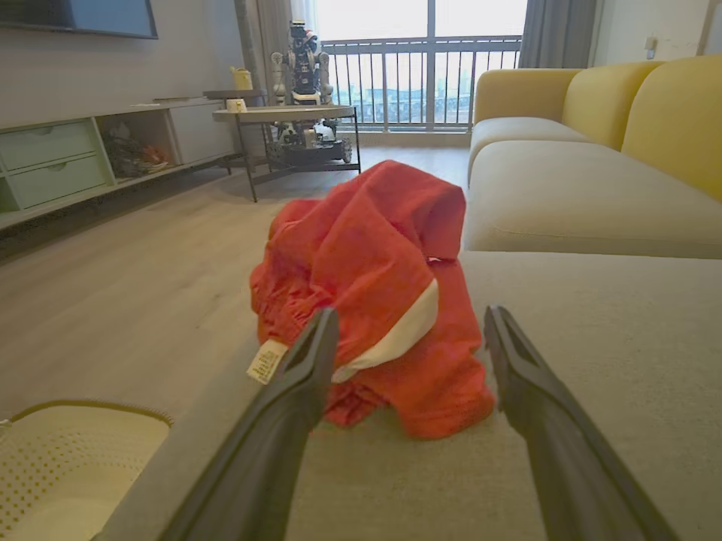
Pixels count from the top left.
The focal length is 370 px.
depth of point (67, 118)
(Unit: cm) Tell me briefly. The distance from the camera to point (67, 118) is 160cm.
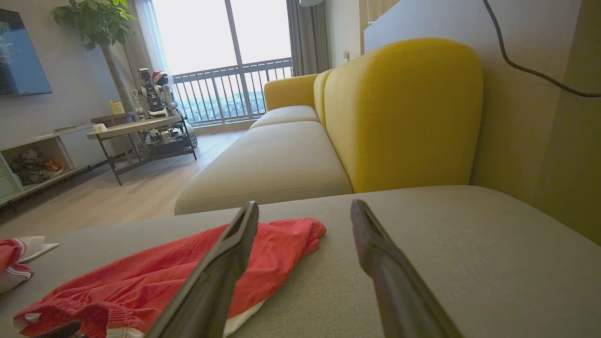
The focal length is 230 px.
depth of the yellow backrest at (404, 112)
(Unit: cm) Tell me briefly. The distance from the camera to the yellow backrest at (404, 112) is 53cm.
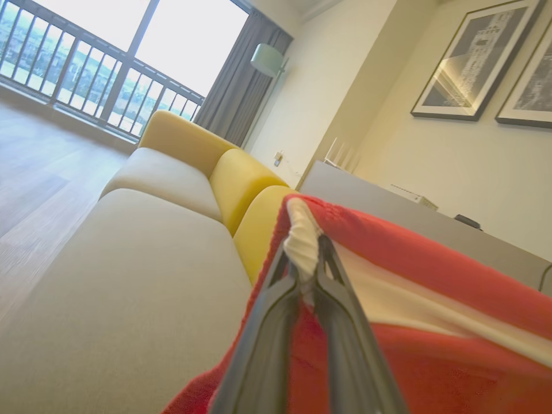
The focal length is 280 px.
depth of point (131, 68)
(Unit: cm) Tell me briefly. The distance from the camera to point (131, 68) is 267cm.
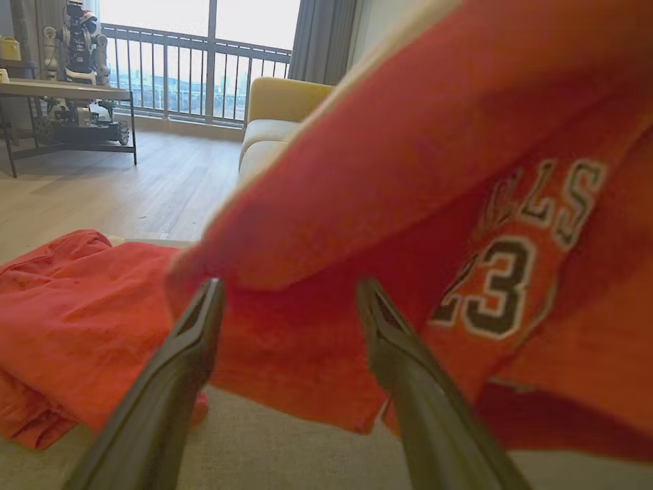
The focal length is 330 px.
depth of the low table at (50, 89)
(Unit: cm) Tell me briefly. The distance from the camera to the low table at (50, 89) is 136cm.
